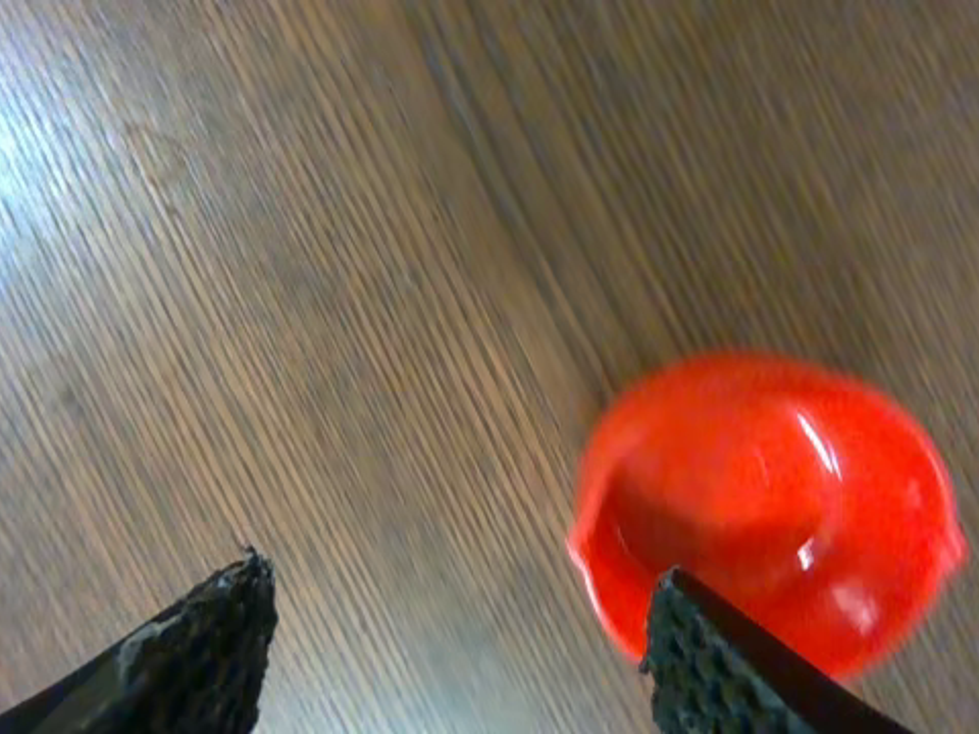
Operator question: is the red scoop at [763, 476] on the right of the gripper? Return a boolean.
true
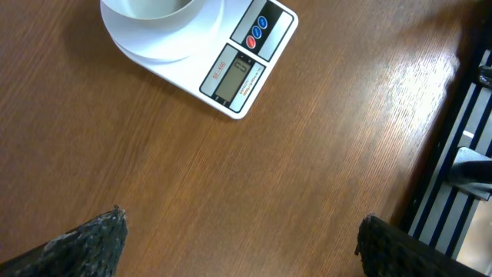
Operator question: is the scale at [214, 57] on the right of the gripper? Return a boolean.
false
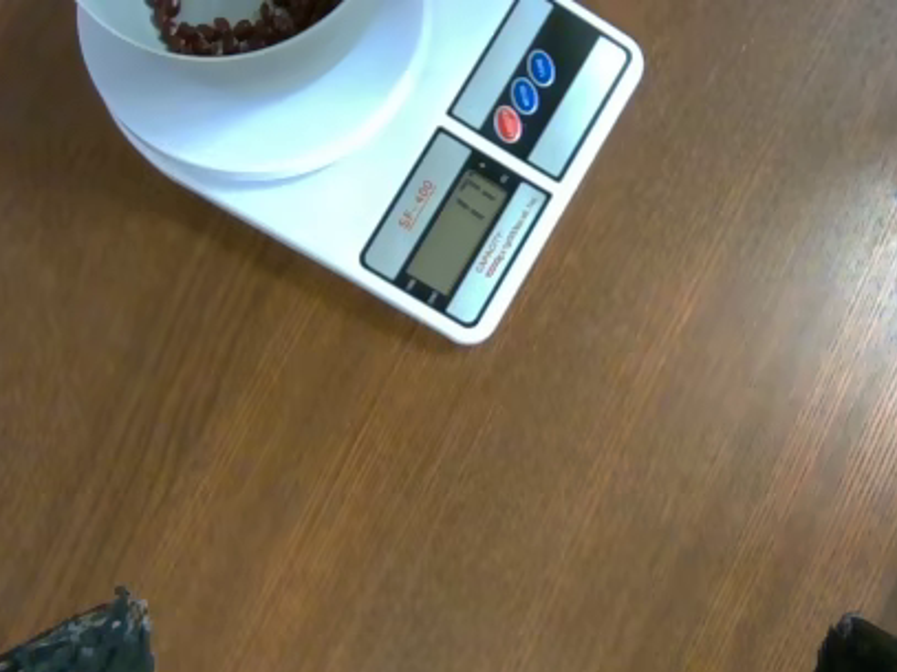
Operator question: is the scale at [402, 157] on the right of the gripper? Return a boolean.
false
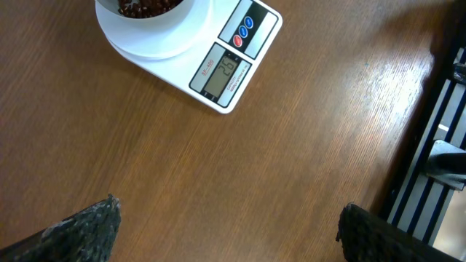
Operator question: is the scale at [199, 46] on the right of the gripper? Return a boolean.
false
